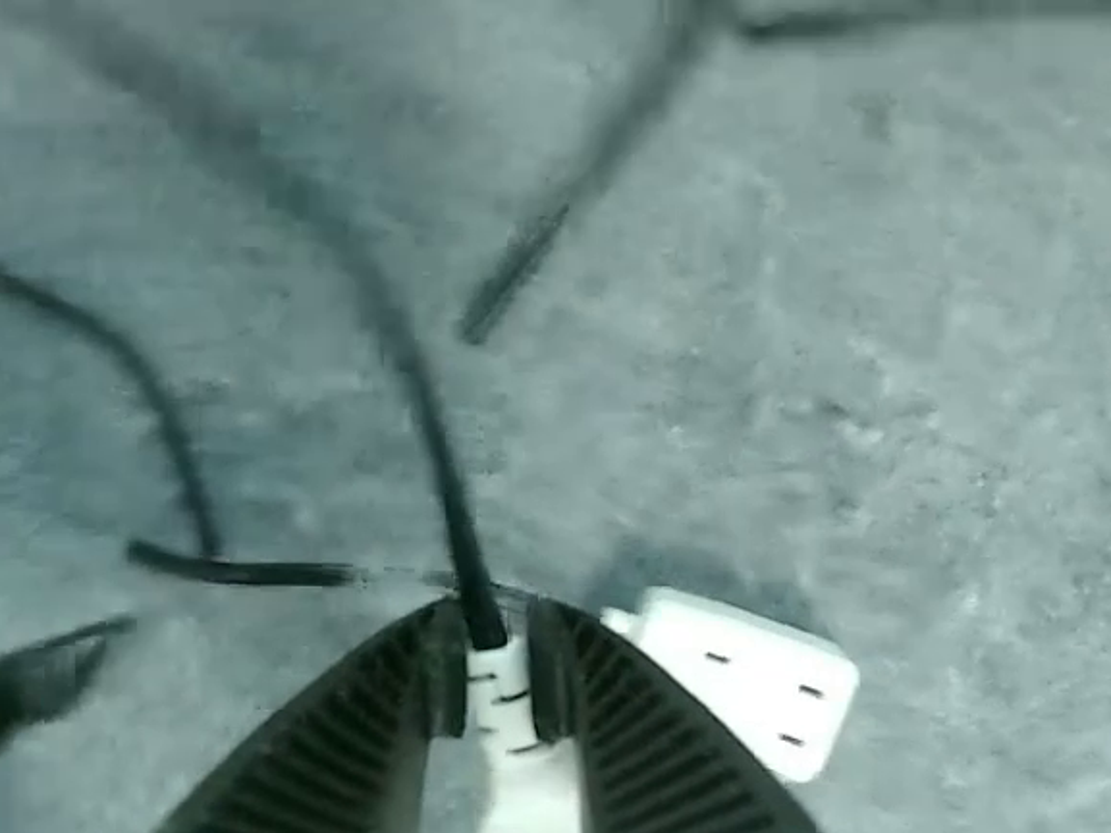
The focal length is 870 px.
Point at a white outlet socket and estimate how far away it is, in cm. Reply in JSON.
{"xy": [735, 679], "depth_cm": 19.2}
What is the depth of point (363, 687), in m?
0.101
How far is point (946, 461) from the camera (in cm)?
20.2
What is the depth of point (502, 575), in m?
0.214
